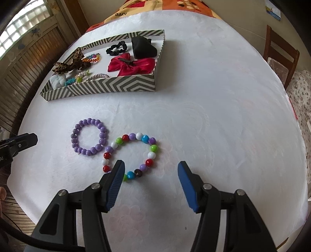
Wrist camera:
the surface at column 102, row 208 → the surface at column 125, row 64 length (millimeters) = 238
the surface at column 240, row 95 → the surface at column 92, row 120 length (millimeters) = 259
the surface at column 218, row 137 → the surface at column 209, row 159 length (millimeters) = 35
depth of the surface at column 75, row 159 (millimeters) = 157
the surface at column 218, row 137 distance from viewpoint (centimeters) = 14.0
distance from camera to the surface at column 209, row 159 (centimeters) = 13.2
